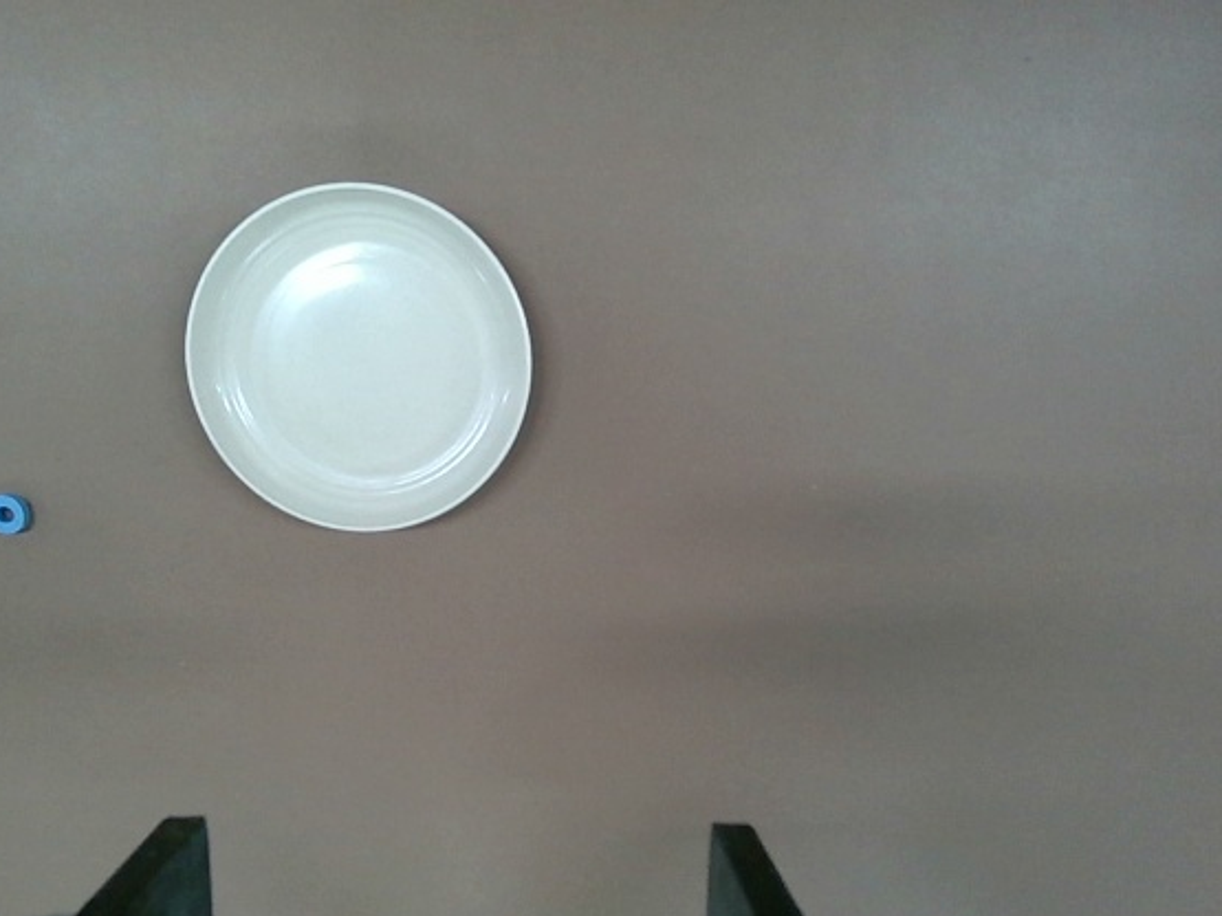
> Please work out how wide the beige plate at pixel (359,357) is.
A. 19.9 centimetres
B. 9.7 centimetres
A. 19.9 centimetres
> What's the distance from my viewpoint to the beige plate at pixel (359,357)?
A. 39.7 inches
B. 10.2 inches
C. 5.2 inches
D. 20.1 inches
D. 20.1 inches
